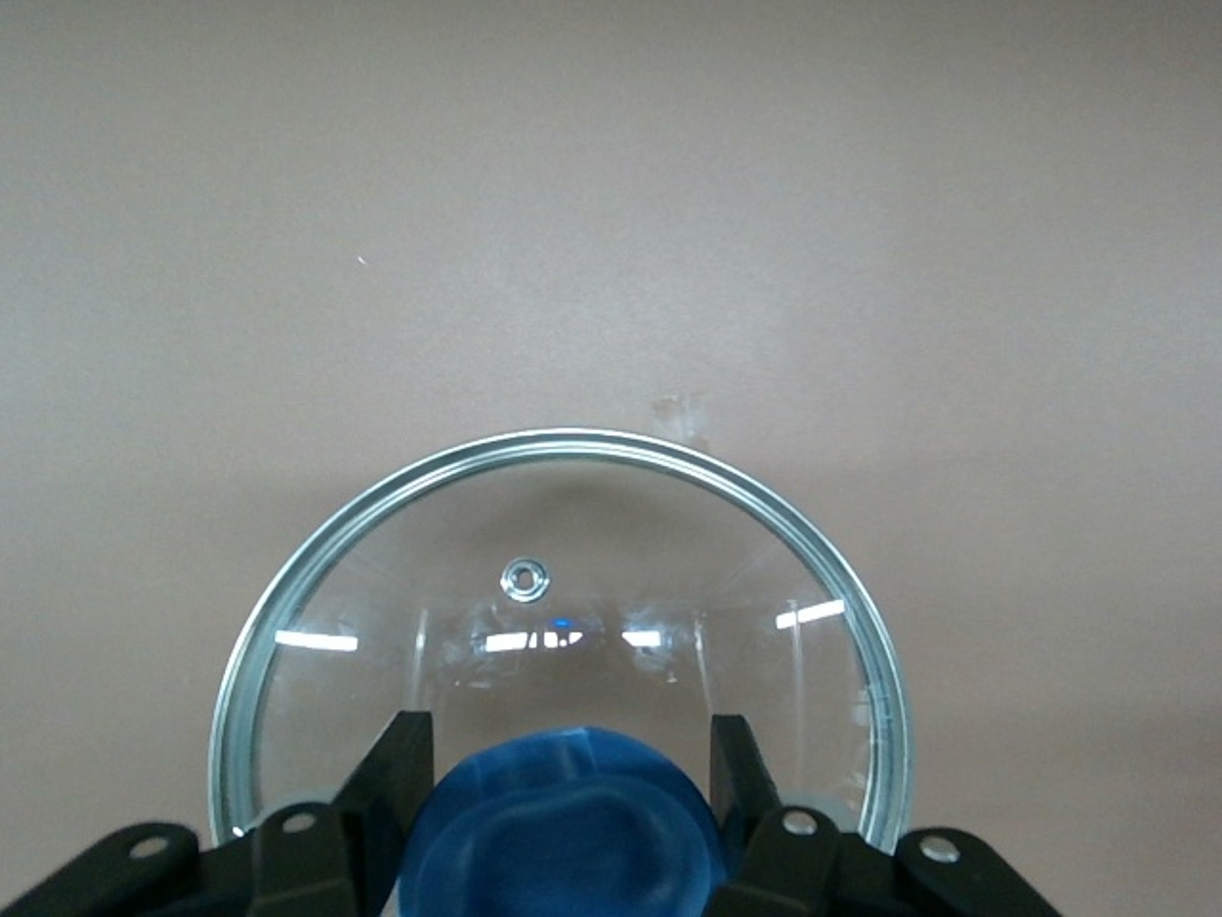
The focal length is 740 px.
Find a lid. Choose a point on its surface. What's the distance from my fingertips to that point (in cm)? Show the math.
Where the fingertips would meet: at (570, 746), depth ≈ 16.4 cm
Lid: at (537, 581), depth ≈ 32.4 cm
Ahead = object depth - fingertip depth = 32.4 - 16.4 = 16.0 cm
Right of the fingertips ≈ -2.4 cm
Down from the fingertips ≈ -1.2 cm
Total distance = √(ahead² + right² + down²) = √(16.0² + (-2.4)² + (-1.2)²) = 16.2 cm
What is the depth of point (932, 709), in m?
0.351
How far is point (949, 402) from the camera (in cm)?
33.9
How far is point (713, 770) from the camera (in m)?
0.143
